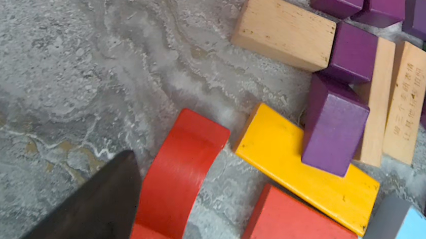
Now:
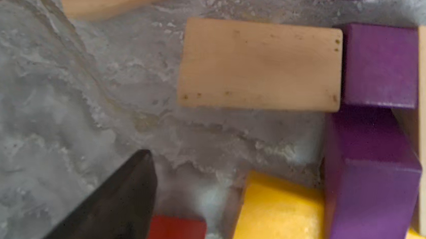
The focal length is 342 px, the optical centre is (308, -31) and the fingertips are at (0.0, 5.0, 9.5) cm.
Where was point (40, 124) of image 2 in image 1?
[134, 34]
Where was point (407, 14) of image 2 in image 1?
[372, 32]
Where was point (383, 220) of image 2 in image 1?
[341, 141]
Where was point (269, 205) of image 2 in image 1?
[271, 121]
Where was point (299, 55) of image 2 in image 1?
[310, 28]
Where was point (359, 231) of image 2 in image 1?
[325, 145]
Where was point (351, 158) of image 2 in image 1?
[331, 94]
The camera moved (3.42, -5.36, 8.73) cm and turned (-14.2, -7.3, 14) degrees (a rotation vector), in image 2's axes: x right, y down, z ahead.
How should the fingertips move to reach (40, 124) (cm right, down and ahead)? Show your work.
Match in image 1: (134, 34)
Lens distortion: small
With the camera's turn undone = (134, 34) rotated by (14.2, 7.3, -14) degrees = (199, -20)
Disparity in x = 199 − 40 = 159 px
Pixels from centre = 199 − 308 = -109 px
Depth = (focal length × move right − pixels from centre × move ahead) ÷ disparity = (342 × 3.42 − (-109) × 8.73) ÷ 159 = (1169.64 − (-951.57)) ÷ 159 = 2121.21 ÷ 159 = 13.3 cm
Right of the camera ≈ -10.5 cm
Down from the camera ≈ 5.7 cm
Offset = (right, down, depth) − fingertips = (-10.5, 5.7, 13.3) − (0.0, 5.0, 9.5) = (-10.5, 0.7, 3.8) cm
Between the fingers? no
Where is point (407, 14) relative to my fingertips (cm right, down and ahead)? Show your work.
Match in image 1: (372, 32)
Lens distortion: small
With the camera's turn undone = (372, 32) rotated by (14.2, 7.3, -14) degrees = (421, -75)
Disparity in y = -75 − 14 = -89 px
Pixels from centre = -75 − (-31) = -44 px
Depth = (focal length × move down − pixels from centre × move ahead) ÷ disparity = (342 × (-5.36) − (-44) × 8.73) ÷ (-89) = (-1833.12 − (-384.12)) ÷ (-89) = -1449 ÷ (-89) = 16.3 cm
Right of the camera = (x − centre x) × depth ÷ focal length = (407 − 308) × 16.3 ÷ 342 = 4.7 cm
Down from the camera = (y − centre y) × depth ÷ focal length = (14 − (-31)) × 16.3 ÷ 342 = 2.1 cm
Offset = (right, down, depth) − fingertips = (4.7, 2.1, 16.3) − (0.0, 5.0, 9.5) = (4.7, -2.9, 6.8) cm
Between the fingers? no
